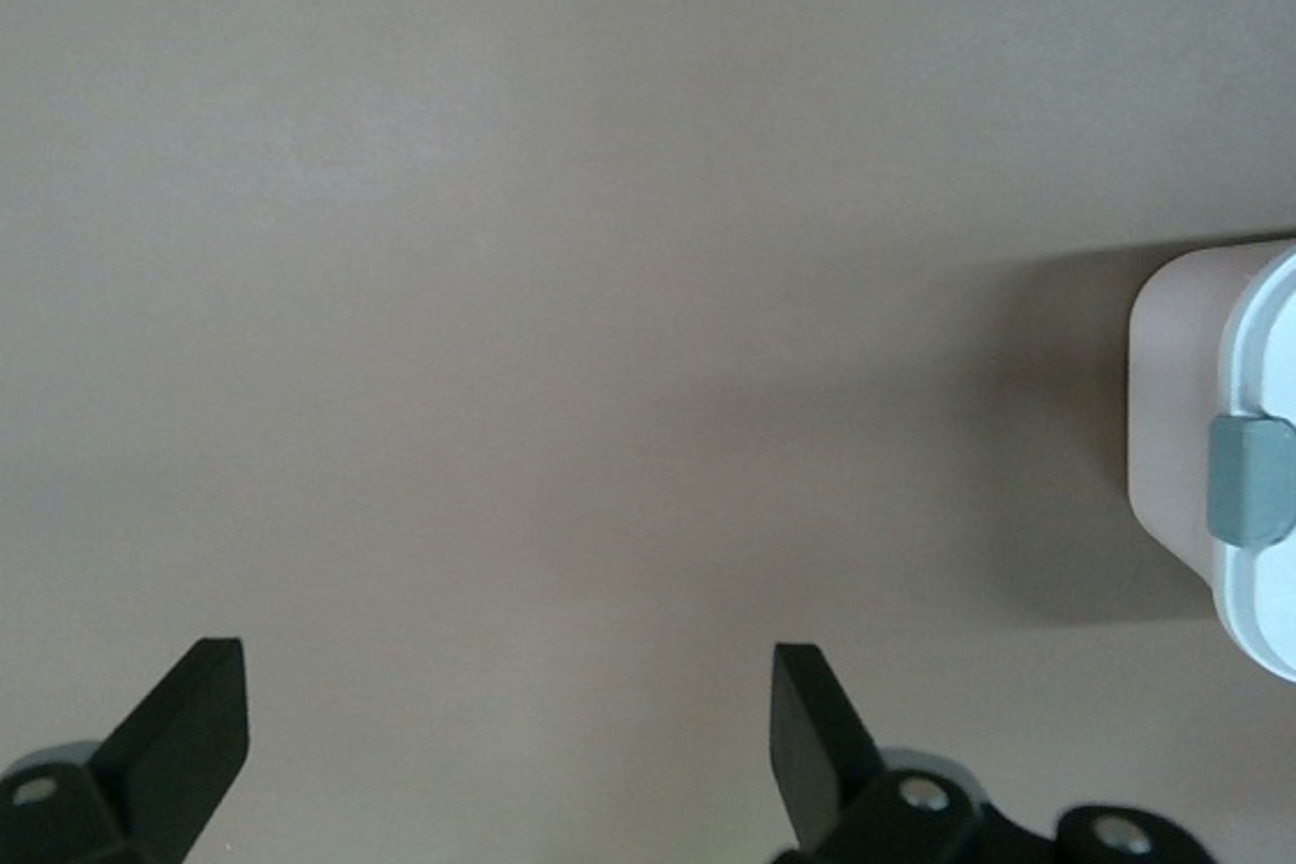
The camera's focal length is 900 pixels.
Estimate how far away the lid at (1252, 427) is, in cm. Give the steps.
True size ≈ 19.2 cm
Endpoints: (1252, 280), (1252, 654)
Size in pixels = 654 − 280 = 374 px
Distance = focal length × true size ÷ size in pixels = 900 × 19.2 ÷ 374 = 46.2 cm
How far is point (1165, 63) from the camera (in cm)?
54.4
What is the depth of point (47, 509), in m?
0.644
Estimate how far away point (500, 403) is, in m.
0.610
